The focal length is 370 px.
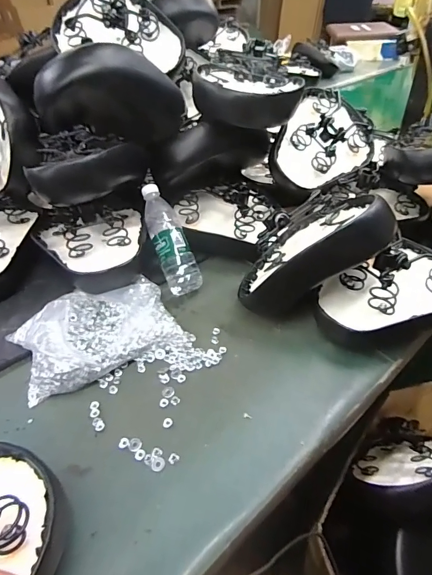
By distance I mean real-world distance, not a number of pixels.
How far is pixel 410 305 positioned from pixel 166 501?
0.452 m

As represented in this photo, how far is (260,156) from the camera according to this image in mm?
864

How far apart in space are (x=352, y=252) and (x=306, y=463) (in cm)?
30.4

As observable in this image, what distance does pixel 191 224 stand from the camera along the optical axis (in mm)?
763

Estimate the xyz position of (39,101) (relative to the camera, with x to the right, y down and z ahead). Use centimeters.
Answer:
(-30.5, -32.6, 64.8)

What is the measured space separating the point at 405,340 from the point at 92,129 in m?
0.679

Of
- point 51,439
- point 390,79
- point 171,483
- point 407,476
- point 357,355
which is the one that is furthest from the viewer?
point 390,79

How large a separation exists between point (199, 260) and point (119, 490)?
473mm

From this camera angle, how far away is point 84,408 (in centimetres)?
56.6

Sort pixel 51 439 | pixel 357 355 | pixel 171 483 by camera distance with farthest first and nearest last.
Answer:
1. pixel 357 355
2. pixel 51 439
3. pixel 171 483

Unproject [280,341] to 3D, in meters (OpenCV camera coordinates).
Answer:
(0.110, 0.090, 0.617)

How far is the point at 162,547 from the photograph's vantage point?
442 mm

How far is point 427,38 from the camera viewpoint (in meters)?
0.962

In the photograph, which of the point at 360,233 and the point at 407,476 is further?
the point at 407,476

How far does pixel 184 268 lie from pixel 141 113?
1.119 feet

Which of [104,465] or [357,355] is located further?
[357,355]

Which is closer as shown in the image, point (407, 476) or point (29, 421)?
point (29, 421)

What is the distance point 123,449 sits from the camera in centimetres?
51.8

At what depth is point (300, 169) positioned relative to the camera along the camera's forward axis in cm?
75.6

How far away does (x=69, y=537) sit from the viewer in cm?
43.8

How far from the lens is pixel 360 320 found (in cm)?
57.2

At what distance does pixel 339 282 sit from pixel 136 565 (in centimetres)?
48.0

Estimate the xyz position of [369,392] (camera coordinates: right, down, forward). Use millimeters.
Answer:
(237, 161, 559)
